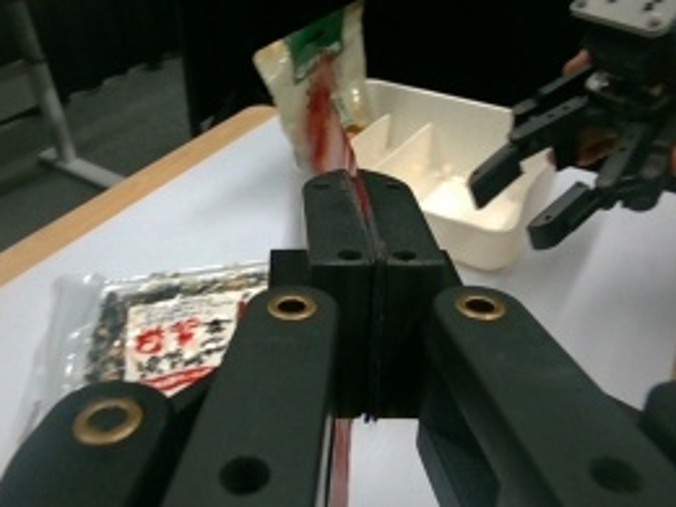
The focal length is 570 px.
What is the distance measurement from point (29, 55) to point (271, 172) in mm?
1440

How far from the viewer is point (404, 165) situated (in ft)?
1.909

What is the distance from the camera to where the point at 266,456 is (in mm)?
54

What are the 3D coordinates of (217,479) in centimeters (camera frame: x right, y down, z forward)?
(-1.1, 2.1, 5.1)

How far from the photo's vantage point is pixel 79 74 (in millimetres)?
2324

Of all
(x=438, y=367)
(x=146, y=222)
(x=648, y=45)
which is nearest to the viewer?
(x=438, y=367)

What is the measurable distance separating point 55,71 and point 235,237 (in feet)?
6.969

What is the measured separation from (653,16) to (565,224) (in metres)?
0.112

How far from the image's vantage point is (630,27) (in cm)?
28.9

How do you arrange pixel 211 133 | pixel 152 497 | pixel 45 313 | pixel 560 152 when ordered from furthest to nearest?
pixel 211 133, pixel 45 313, pixel 560 152, pixel 152 497

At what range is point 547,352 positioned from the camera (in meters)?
0.070

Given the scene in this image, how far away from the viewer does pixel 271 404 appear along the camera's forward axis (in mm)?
61

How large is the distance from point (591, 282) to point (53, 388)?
17.10 inches

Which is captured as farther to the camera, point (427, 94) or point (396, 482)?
point (427, 94)

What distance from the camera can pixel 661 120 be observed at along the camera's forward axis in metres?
0.320

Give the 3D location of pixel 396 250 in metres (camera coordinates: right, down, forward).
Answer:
(0.009, 0.000, 0.090)

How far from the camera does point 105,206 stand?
1.963ft

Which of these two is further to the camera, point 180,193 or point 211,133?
point 211,133

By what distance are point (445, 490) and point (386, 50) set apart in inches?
46.47

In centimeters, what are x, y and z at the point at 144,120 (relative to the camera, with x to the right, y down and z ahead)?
(-78.3, -53.5, 223.6)

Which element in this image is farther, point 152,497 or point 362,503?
point 362,503

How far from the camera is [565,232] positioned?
321 mm

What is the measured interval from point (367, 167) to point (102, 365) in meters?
0.330
